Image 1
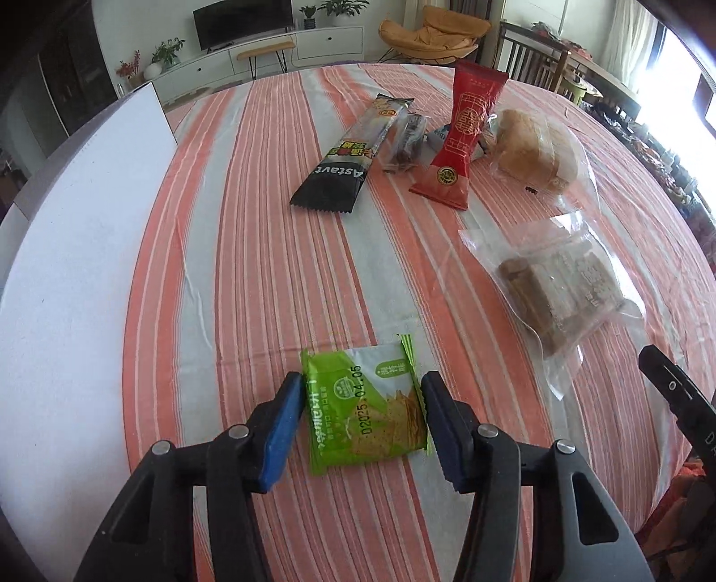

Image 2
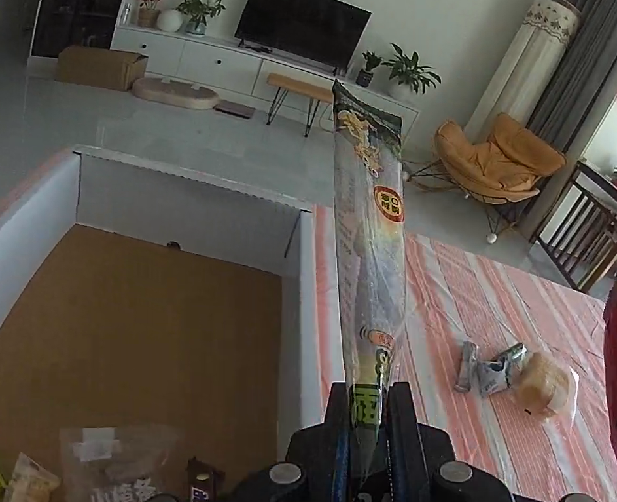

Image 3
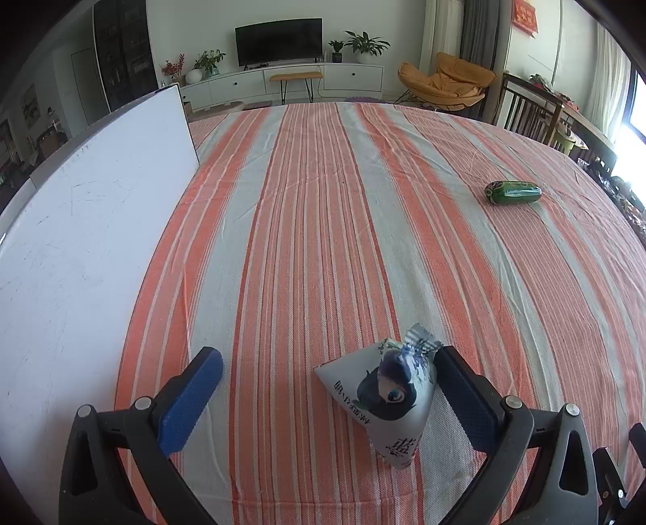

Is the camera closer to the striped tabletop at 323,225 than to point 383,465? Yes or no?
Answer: No.
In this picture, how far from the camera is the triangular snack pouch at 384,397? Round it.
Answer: 0.07 m.
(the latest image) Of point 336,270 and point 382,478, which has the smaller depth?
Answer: Point 382,478.
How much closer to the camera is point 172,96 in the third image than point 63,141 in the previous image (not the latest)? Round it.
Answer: 1.61 m.
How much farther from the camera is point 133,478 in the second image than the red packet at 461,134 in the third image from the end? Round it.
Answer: 0.10 m.
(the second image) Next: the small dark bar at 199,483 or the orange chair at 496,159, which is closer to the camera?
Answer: The small dark bar.
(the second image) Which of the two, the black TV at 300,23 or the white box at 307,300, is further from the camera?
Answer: The black TV.
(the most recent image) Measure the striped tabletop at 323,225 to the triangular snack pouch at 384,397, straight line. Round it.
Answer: 0.12 m.
